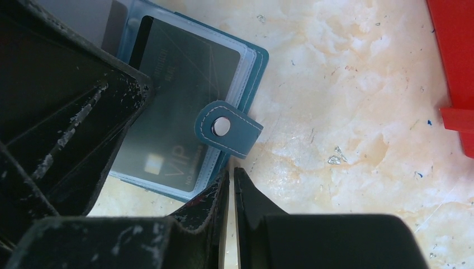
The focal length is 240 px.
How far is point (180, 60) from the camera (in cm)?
13.2
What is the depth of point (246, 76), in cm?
14.0
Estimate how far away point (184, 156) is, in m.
0.144
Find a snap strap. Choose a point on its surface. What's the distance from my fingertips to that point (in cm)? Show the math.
Where the fingertips would meet: at (230, 169), depth ≈ 14.9 cm
Snap strap: at (228, 129), depth ≈ 12.8 cm
Forward = object depth − fingertip depth = 12.8 − 14.9 = -2.1 cm
Right of the fingertips ≈ -0.1 cm
Down from the fingertips ≈ -2.4 cm
Straight-line distance = √(forward² + right² + down²) = √((-2.1)² + (-0.1)² + (-2.4)²) = 3.2 cm
